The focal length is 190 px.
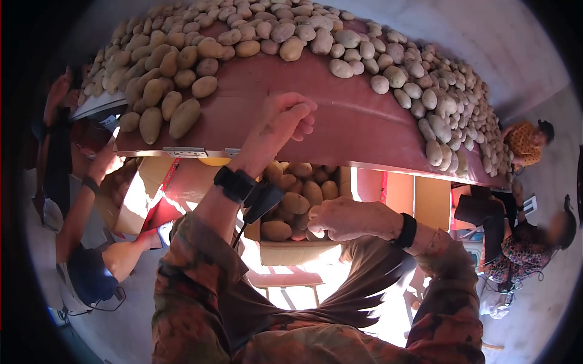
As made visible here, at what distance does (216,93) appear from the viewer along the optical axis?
0.36 meters

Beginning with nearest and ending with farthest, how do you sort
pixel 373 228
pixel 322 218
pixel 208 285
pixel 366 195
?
pixel 208 285, pixel 373 228, pixel 322 218, pixel 366 195

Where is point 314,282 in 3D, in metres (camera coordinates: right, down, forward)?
(0.025, 0.387, 0.700)

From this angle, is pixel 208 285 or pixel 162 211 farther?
pixel 162 211

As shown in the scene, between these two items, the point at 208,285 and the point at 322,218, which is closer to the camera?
the point at 208,285

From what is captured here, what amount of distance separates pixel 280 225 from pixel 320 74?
1.402 feet

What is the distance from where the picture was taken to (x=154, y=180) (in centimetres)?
46.4

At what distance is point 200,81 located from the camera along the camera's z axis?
1.009ft

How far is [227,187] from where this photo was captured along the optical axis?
0.20 metres

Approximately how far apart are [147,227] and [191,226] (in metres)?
0.61

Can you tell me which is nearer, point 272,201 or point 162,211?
point 272,201

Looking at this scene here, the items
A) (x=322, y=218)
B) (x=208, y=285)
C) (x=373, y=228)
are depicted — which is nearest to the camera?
(x=208, y=285)

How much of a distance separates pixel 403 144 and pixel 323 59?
0.34m

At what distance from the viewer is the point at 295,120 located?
23.2cm

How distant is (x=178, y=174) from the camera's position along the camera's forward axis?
648mm

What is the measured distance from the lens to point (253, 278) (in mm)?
655

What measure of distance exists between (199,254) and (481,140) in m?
1.09

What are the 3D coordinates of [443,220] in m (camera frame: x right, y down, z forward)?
(0.635, 0.152, 0.697)

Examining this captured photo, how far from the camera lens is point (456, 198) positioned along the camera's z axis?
32.39 inches

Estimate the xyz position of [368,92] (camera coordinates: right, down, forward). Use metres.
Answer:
(0.172, -0.273, 0.461)

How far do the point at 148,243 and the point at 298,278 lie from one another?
2.019ft

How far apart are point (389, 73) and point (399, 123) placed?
0.17 meters

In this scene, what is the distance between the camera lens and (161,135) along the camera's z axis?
0.29 meters
